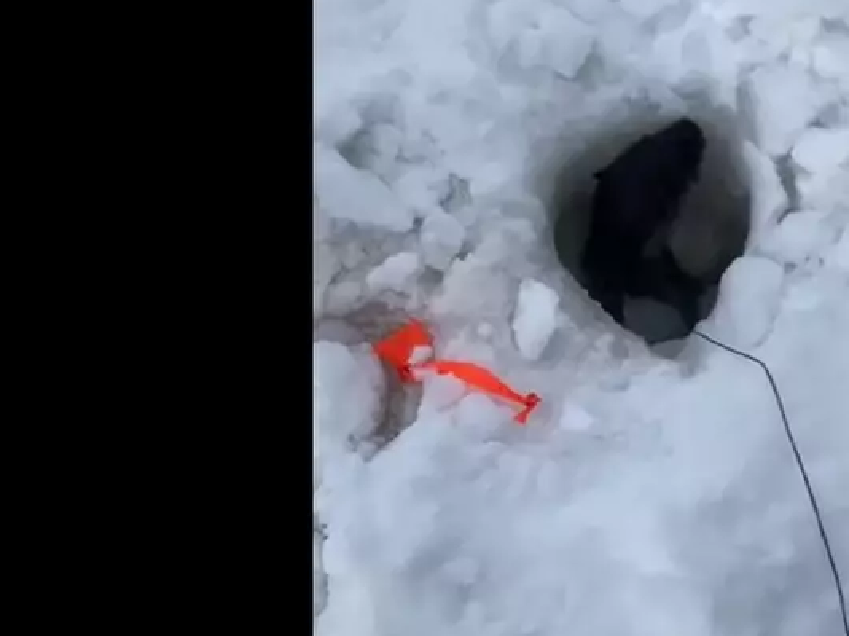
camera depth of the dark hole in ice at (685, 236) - 189 cm
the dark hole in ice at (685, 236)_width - 23 cm
